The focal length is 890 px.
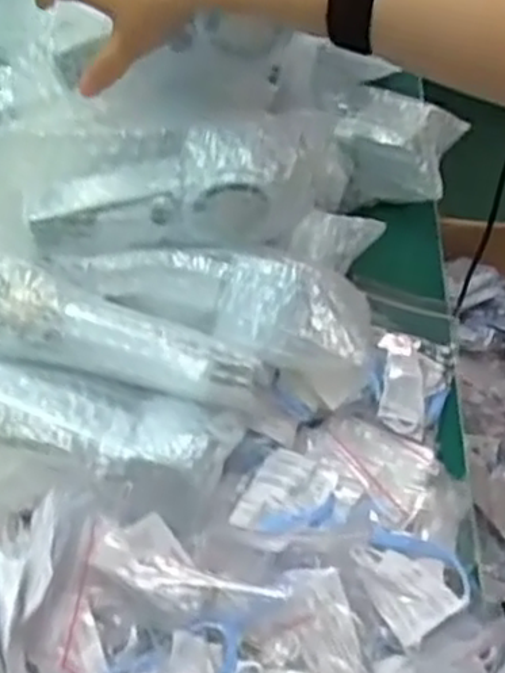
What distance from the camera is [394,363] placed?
0.625 m

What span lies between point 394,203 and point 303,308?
0.782ft

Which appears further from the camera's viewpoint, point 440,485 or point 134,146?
point 440,485

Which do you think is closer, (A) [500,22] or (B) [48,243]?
(A) [500,22]

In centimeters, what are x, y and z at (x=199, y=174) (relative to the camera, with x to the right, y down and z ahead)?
(-3.0, -9.1, 51.4)

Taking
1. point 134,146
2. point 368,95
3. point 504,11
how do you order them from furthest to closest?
point 368,95
point 134,146
point 504,11

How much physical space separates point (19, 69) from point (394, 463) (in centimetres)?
34.4

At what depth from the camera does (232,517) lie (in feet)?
1.722

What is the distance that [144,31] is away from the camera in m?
0.489

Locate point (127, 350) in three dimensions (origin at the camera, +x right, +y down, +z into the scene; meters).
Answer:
(-0.071, 0.008, 0.504)

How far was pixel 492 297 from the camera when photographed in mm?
1157

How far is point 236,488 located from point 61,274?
6.72 inches

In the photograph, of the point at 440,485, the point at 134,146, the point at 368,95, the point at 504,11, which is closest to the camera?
the point at 504,11

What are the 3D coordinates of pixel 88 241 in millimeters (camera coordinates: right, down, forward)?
(-100, -57, 548)

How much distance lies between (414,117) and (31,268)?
32.0cm

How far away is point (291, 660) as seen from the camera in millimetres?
498

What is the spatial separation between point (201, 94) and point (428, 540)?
1.032 feet

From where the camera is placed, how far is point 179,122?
1.946 ft

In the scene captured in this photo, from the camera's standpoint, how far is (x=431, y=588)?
0.528m

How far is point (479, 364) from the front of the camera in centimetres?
115.2

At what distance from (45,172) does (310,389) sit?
0.705ft

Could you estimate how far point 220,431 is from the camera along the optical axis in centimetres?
52.3

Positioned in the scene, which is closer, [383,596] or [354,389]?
[383,596]
